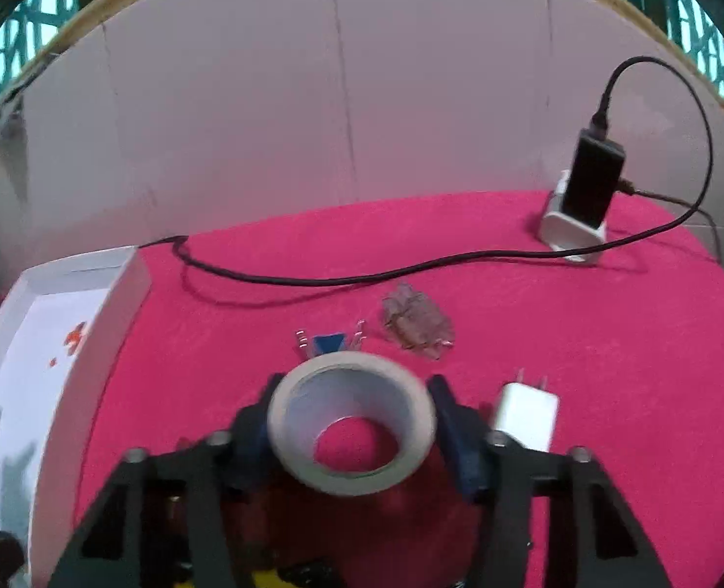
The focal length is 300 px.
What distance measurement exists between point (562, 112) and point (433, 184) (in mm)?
164

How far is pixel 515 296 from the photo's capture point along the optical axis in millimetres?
174

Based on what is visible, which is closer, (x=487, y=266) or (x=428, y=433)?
(x=428, y=433)

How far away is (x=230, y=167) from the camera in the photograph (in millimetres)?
226

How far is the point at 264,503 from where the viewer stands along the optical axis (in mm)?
102

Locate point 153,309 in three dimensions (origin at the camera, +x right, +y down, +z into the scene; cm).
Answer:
(-16.0, 1.1, 19.2)

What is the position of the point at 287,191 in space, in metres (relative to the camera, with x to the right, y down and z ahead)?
(-0.065, -0.091, 0.251)

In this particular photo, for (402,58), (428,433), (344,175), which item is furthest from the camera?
(344,175)

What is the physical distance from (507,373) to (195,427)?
0.536ft

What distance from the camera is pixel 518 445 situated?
0.226 feet

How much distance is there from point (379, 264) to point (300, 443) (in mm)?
135

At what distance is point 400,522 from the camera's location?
3.71 inches

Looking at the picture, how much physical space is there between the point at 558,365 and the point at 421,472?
9.4 cm

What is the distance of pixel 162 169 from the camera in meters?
0.211

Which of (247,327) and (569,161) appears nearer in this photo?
(247,327)

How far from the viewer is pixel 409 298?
0.140m

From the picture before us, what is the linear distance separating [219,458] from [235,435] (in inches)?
0.46

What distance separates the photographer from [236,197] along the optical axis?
0.246 meters

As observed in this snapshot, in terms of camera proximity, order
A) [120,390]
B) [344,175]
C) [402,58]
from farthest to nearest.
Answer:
[344,175], [402,58], [120,390]

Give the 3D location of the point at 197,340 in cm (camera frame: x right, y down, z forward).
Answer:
(-10.4, 2.9, 16.8)

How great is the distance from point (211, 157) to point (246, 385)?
0.630 ft

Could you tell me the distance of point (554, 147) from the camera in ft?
0.780

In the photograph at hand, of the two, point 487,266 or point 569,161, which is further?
point 569,161
